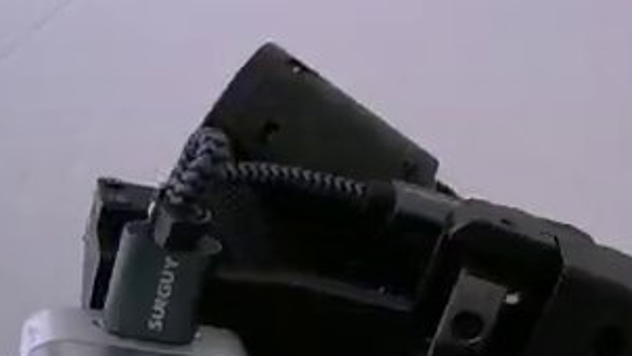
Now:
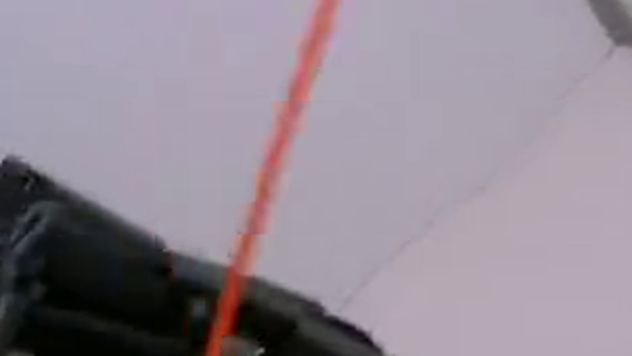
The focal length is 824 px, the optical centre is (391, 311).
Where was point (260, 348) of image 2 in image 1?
moved
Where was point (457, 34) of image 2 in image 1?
out of view
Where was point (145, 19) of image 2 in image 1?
hidden
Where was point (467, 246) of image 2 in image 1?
out of view
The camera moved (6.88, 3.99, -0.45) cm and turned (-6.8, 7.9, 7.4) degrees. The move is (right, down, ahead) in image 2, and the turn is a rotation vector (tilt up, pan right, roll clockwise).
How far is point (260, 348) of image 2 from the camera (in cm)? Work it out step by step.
Match in image 1: it moved, so can't triangulate
Depth by eye ≈ 20.9 cm
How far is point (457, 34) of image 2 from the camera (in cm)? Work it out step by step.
Match in image 1: out of view, so can't triangulate
Depth by eye ≈ 82.8 cm
